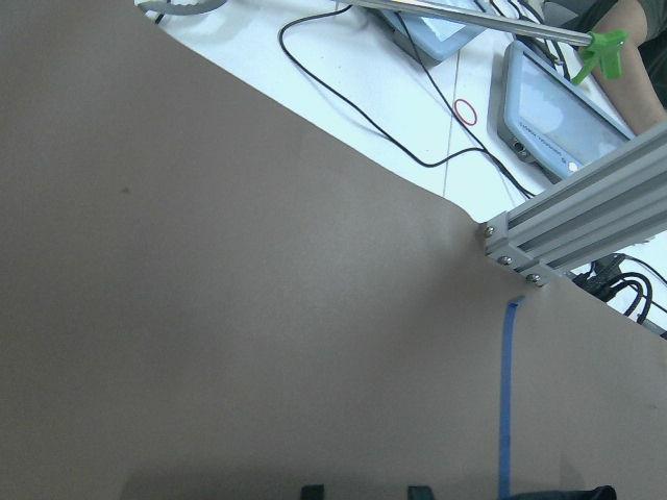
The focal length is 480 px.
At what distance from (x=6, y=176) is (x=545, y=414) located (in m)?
0.363

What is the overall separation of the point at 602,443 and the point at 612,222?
17.4 cm

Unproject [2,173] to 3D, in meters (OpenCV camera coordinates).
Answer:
(-0.154, -0.037, 0.225)

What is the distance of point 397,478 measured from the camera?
268 mm

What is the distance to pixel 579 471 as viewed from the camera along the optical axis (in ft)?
1.131

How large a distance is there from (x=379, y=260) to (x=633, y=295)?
45.0 centimetres

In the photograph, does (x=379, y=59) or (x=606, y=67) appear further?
(x=606, y=67)

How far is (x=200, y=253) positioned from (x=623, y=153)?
261mm

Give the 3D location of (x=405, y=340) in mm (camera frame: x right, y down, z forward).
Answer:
(46, 56, 309)

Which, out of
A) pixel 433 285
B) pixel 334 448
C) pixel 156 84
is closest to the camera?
pixel 334 448

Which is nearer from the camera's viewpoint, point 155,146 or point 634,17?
point 155,146

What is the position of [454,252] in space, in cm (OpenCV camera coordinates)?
(9.1, 0.0, 36.7)

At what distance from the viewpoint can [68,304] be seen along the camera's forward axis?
218mm

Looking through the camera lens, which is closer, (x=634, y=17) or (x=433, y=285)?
(x=433, y=285)

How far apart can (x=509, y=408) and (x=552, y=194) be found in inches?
6.01

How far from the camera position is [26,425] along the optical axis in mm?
193

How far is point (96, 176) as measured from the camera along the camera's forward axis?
0.247 meters

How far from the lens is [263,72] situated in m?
0.491

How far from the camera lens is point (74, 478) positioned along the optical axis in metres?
0.194

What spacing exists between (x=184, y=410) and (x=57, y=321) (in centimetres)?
6.9

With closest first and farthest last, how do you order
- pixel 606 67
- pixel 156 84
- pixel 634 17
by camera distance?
pixel 156 84 < pixel 606 67 < pixel 634 17

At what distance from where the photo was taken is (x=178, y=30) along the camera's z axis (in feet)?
1.490

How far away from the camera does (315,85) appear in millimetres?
524
